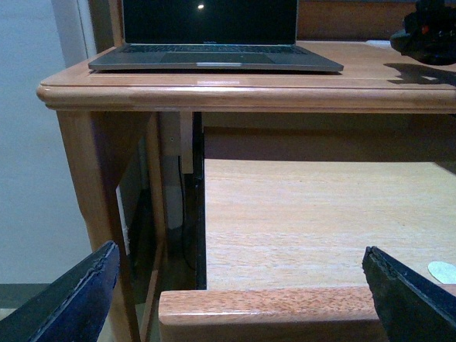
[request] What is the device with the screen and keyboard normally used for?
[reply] It is a laptop, normally used for computing tasks such as typing, browsing and running programs.
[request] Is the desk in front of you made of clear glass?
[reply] No, the desk has a brown, wood-like finish.
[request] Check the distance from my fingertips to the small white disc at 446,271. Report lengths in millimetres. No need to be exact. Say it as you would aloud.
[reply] one hundred seventy-six millimetres
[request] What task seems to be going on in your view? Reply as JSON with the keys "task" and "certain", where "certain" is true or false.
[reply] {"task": "unclear; the gripper is open and empty in front of a desk", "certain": false}
